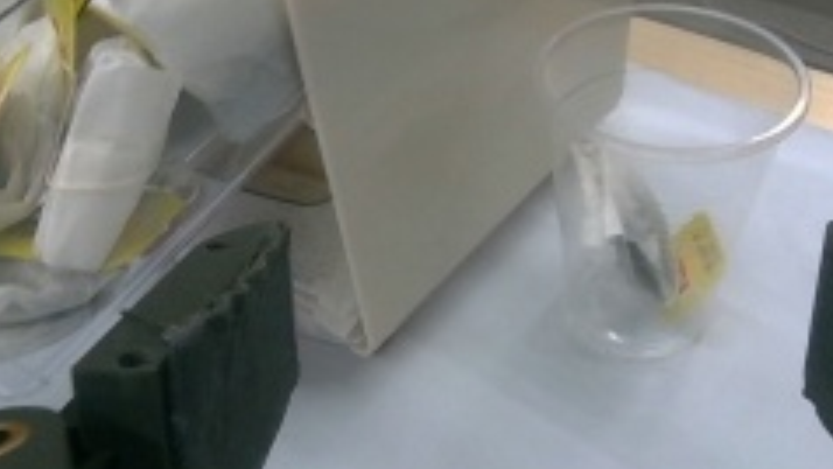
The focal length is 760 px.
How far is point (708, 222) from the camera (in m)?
0.210
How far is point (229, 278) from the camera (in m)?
0.082
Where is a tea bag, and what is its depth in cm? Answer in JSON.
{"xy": [131, 92], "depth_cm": 13.7}
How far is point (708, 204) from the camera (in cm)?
20.3
